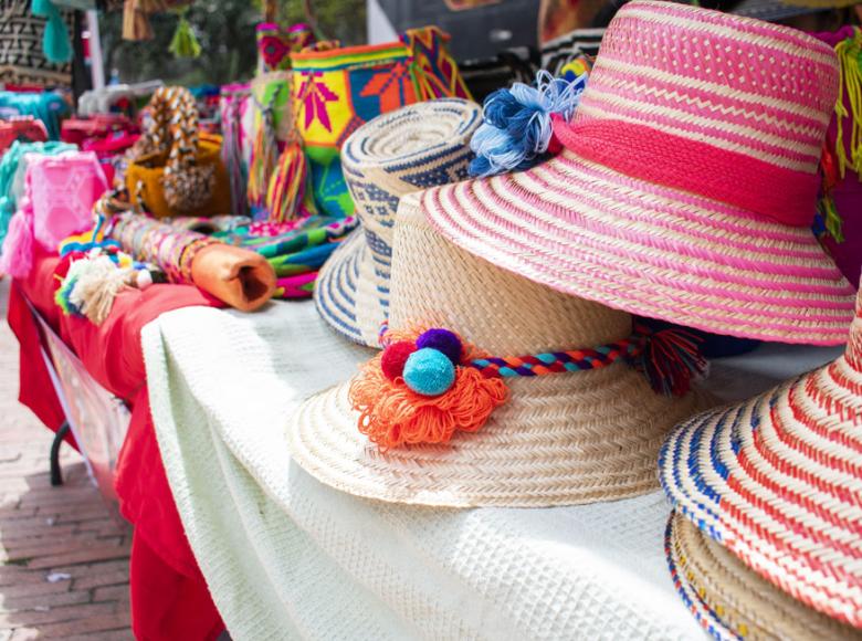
Is it the blue and white woven hat at <377, 198> or the hat crown at <486, 298> that's farther from the camera? Return JSON.
=> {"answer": "blue and white woven hat"}
Estimate how far from the lens the beige woven hat at <535, 413> is. Give it in inches. Return JSON.
=> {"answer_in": 37.7}
How far from the beige woven hat at <535, 413> is the blue and white woven hat at <377, 198> (inches)? Return JSON.
=> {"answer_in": 15.7}
What's the span of the hat crown at <486, 298> along its longest direction (inches)? Return JSON.
=> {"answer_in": 7.3}
